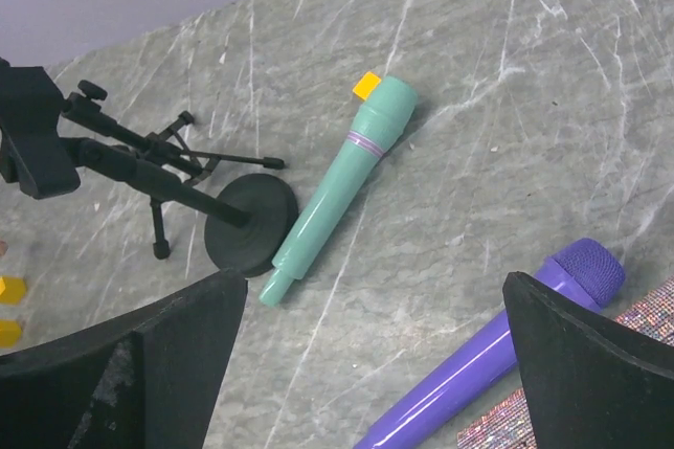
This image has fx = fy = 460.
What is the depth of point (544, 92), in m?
0.39
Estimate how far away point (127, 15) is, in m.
0.64
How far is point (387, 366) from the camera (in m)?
0.37
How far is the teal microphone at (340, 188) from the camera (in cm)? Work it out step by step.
Physical span ≈ 19.9 cm
Opposite edges: (297, 279), (394, 77)
Span in pixels = √((394 − 297)² + (279 − 77)²) = 224 px
Distance = focal length × physical span ÷ span in pixels = 460 × 19.9 ÷ 224 = 40.9 cm
